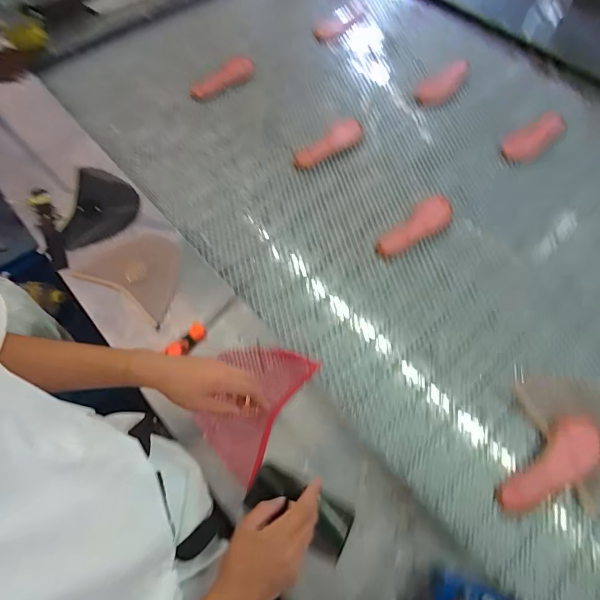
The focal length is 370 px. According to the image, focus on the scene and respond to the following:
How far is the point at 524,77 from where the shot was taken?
98.0 centimetres

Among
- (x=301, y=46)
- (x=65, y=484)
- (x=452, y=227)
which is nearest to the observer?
(x=65, y=484)

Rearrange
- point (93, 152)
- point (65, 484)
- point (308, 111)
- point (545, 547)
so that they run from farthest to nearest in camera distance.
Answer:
point (308, 111)
point (93, 152)
point (545, 547)
point (65, 484)

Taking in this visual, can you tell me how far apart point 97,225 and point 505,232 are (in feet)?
3.041

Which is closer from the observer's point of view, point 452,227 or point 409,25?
point 452,227

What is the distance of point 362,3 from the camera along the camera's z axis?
1.250m

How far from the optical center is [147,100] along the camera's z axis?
1.004 metres

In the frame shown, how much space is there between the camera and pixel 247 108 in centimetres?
101.8

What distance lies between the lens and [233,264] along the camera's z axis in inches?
31.55

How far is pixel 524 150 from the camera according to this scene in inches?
36.17

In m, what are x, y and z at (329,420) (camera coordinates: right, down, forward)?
(0.052, 0.211, 0.650)

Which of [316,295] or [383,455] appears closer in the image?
[383,455]

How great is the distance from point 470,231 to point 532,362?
1.047 ft

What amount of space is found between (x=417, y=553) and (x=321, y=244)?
59.4 cm

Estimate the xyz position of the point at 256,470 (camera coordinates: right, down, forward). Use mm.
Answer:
(-69, 271, 591)

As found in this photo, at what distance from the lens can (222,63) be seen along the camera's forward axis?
1121 mm

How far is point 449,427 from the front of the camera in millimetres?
664

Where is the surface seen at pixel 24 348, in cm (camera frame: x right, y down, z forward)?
(-30.2, 5.4, 40.6)

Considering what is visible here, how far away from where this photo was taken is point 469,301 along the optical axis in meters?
0.765

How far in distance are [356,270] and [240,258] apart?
0.256 metres

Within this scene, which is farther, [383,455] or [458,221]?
[458,221]

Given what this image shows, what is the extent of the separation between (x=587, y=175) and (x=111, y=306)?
1.172 meters

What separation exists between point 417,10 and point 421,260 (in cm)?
100.2
